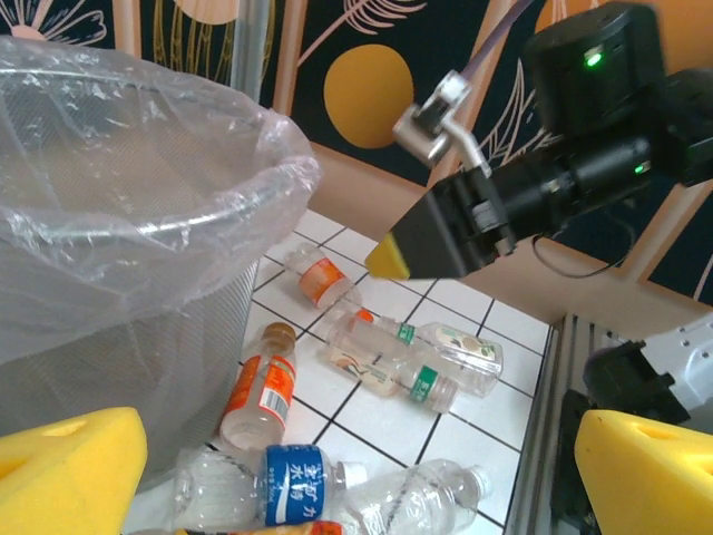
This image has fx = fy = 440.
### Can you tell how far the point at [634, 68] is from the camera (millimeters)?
265 millimeters

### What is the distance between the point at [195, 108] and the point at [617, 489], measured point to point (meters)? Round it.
0.41 meters

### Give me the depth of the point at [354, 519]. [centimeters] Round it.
36 centimeters

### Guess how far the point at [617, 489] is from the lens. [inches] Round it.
3 inches

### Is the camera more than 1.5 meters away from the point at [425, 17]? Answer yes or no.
no

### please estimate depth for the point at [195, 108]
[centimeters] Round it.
40 centimeters

